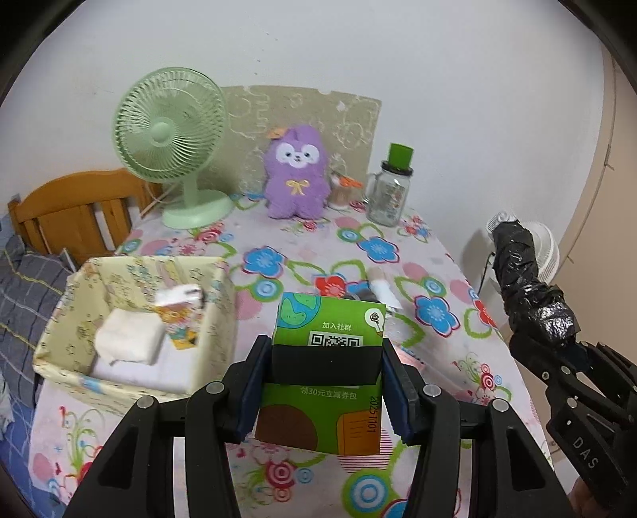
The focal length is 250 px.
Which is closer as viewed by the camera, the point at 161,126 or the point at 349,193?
the point at 161,126

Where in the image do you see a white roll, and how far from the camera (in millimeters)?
(382,289), 344 millimeters

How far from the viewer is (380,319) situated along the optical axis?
110mm

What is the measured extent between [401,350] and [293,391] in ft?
0.737

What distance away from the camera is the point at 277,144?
0.465m

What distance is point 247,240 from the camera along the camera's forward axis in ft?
1.417

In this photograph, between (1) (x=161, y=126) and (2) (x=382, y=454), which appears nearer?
(2) (x=382, y=454)

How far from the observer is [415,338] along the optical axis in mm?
306

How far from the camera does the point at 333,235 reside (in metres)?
0.477

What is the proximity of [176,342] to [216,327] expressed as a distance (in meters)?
0.089

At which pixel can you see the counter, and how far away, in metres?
(437, 247), 0.505 metres

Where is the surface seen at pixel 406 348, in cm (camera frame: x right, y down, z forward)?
(10.9, 9.0, 29.2)

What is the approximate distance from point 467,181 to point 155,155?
791 mm

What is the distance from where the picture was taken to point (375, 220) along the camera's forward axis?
1.766 ft

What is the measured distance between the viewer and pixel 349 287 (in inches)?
14.53

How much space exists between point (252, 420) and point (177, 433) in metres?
0.029

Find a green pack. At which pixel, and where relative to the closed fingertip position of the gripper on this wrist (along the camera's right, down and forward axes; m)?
(326, 375), offset (0.002, 0.006, -0.033)

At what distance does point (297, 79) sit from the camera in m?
0.417

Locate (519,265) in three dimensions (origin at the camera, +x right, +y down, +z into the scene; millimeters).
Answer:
(142, -9, 133)
